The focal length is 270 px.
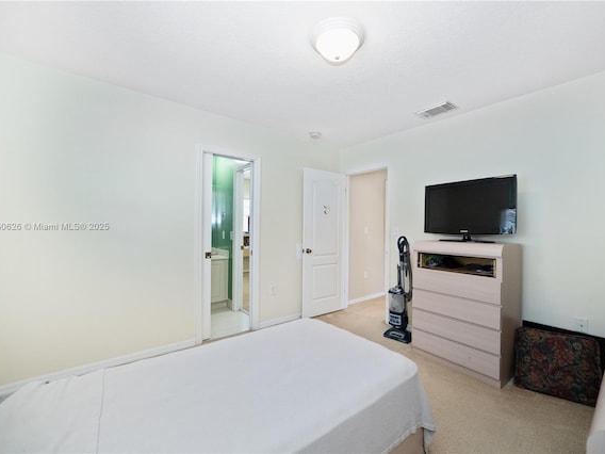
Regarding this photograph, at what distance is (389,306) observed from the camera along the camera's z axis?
10.7 ft

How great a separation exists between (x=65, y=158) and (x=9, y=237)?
0.71 metres

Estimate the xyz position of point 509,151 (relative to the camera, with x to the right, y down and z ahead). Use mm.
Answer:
(1988, -718, 2459)

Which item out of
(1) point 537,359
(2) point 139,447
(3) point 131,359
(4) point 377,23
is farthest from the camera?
(3) point 131,359

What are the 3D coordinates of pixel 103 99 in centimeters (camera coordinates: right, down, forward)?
(-174, -112, 242)

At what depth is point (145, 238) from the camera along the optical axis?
2.64 meters

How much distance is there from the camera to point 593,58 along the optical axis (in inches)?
71.7

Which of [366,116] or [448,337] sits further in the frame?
[366,116]

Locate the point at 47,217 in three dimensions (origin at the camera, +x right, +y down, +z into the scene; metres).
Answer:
(-2.03, -0.07, 2.22)

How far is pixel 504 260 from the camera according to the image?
2079 millimetres

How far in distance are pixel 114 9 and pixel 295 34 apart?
3.42 feet

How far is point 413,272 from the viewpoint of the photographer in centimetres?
269

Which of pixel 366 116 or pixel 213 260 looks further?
pixel 213 260

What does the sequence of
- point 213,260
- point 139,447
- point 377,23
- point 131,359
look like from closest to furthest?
point 139,447 < point 377,23 < point 131,359 < point 213,260

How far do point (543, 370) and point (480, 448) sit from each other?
99 cm

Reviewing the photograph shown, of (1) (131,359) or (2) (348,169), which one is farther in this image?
(2) (348,169)

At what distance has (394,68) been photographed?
204 centimetres

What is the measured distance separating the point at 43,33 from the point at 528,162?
3.87 metres

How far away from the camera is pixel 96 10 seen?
5.22 ft

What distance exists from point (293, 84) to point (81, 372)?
3072mm

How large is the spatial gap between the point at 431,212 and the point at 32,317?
147 inches

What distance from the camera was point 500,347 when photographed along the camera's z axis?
2070mm

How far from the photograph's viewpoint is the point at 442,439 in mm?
1597
